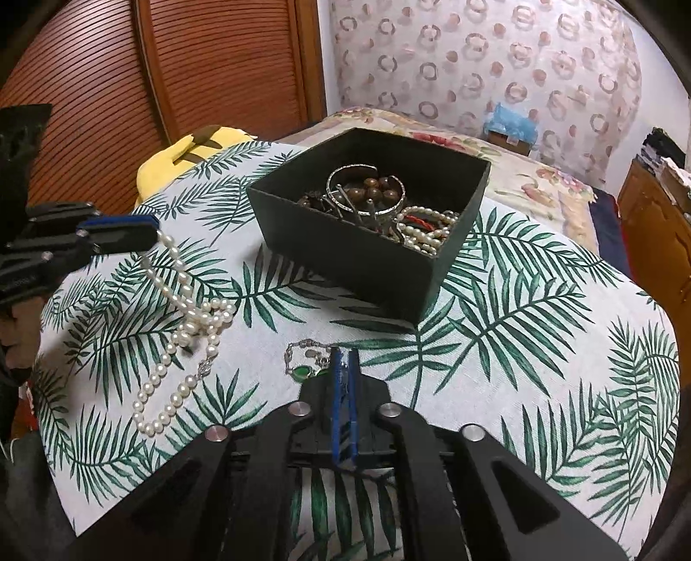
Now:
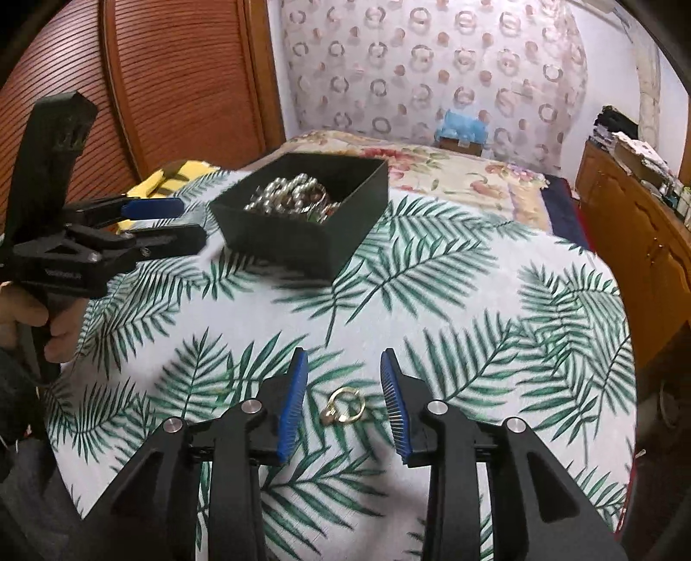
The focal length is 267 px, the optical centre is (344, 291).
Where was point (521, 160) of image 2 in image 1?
[566, 166]
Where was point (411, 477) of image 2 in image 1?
out of view
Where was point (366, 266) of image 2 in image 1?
[459, 306]
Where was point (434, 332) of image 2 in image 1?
[533, 410]
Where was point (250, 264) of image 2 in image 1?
[299, 279]
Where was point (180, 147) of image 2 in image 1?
[214, 112]
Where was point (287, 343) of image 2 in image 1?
hidden
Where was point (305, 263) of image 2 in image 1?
[386, 296]
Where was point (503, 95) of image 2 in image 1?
[556, 97]
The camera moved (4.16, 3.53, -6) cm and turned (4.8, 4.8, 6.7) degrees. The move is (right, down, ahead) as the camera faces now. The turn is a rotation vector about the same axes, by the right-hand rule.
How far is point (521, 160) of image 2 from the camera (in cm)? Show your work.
In image 1: (566, 166)
Lens distortion: too large to triangulate
Estimated depth ~ 146.1 cm
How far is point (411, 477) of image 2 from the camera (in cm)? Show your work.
In image 1: out of view, so can't triangulate
Estimated depth ~ 11.3 cm
